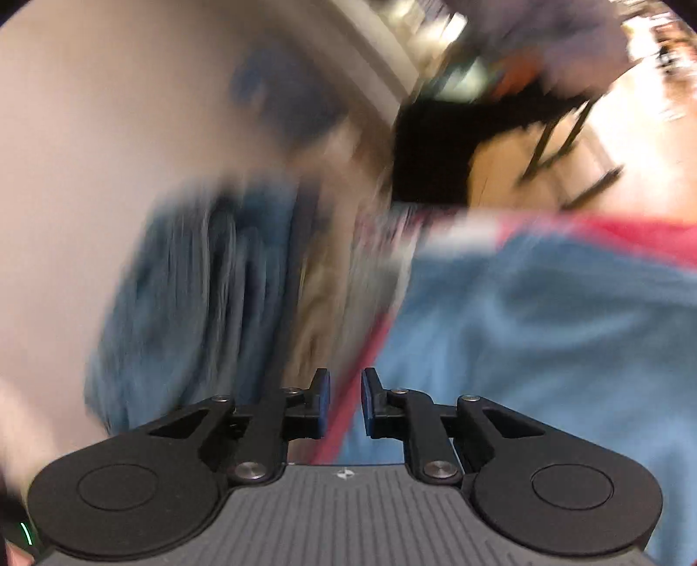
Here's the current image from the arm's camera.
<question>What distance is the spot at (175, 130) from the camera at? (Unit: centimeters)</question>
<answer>It's about 72.0 cm away.</answer>
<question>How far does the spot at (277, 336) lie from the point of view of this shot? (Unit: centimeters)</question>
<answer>19.4 cm or so.</answer>
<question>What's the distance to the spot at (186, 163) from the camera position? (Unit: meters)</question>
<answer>Around 0.760 m.</answer>
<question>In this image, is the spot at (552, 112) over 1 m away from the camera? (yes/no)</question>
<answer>no</answer>
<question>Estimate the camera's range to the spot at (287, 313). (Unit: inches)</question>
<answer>It's about 7.8 in away.</answer>
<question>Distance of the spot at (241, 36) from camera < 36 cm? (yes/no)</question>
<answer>no</answer>
